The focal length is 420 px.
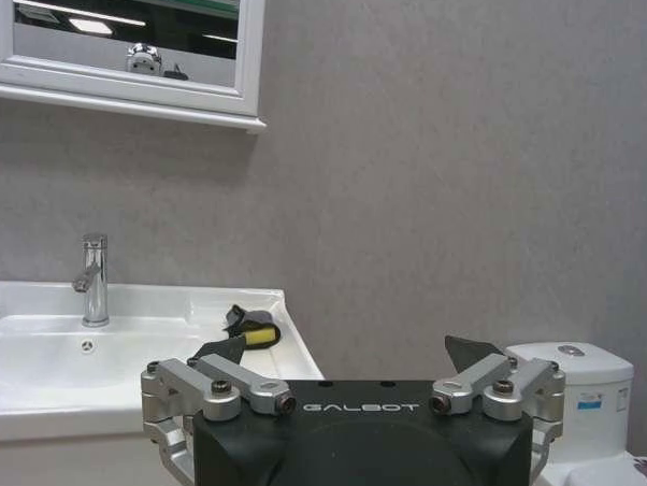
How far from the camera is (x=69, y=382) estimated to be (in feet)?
2.65

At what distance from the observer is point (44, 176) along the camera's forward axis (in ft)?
2.86

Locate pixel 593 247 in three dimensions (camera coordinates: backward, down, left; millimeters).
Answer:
(-1267, 15, -825)

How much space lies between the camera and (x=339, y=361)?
1115 mm

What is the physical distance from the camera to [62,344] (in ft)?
2.67

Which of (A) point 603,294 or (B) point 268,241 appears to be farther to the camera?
(A) point 603,294

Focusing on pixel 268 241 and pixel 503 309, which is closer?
pixel 268 241

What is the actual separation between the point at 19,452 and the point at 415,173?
943 millimetres

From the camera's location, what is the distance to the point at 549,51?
1126mm

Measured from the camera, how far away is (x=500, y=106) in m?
1.12

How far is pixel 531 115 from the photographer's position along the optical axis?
3.754ft

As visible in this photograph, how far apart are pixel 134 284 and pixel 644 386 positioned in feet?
5.35

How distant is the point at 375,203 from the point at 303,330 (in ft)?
1.22

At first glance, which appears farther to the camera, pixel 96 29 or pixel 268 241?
pixel 268 241

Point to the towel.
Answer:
(246, 334)

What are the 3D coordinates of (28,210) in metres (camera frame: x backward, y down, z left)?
(-0.874, -0.068, 0.616)

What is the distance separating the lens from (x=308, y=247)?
104.4 cm

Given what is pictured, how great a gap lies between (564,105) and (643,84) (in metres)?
0.28
